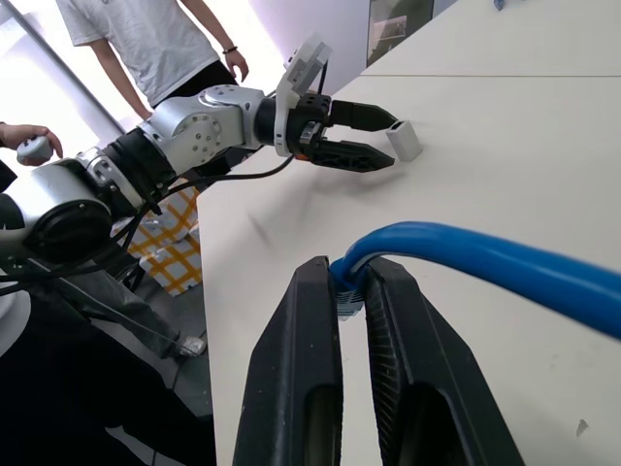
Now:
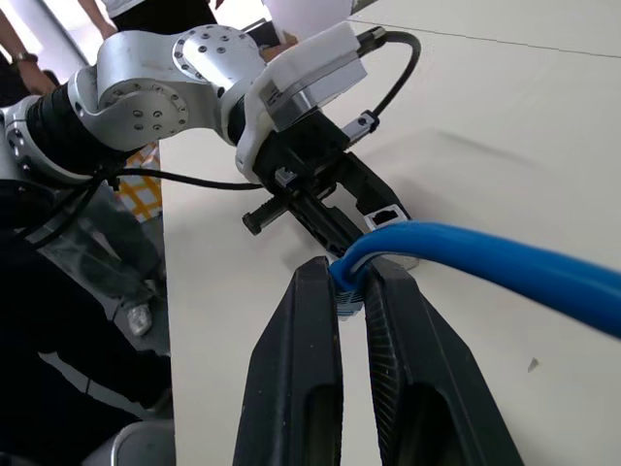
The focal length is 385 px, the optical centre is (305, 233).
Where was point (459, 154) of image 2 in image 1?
[479, 195]
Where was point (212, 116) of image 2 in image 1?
moved
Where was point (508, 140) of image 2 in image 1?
[528, 174]
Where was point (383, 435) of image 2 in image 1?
on the gripper
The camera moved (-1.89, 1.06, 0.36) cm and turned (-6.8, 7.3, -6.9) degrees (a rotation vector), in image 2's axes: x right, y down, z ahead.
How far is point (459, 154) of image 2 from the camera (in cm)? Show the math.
In image 1: (479, 195)
Lens distortion: small
Corrected for the turn = (479, 195) rotated by (6.8, -7.3, 6.9) degrees = (431, 169)
Parallax in x = 431 − 459 = -28 px
Pixels from centre = 431 − 305 = 126 px
Depth = (focal length × move right − pixels from centre × move ahead) / parallax = (385 × (-1.89) − 126 × 0.36) / (-28) = (-727.65 − 45.36) / (-28) = -773.01 / (-28) = 27.6 cm
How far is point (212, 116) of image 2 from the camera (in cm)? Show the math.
In image 1: it moved, so can't triangulate
Depth ≈ 25.7 cm
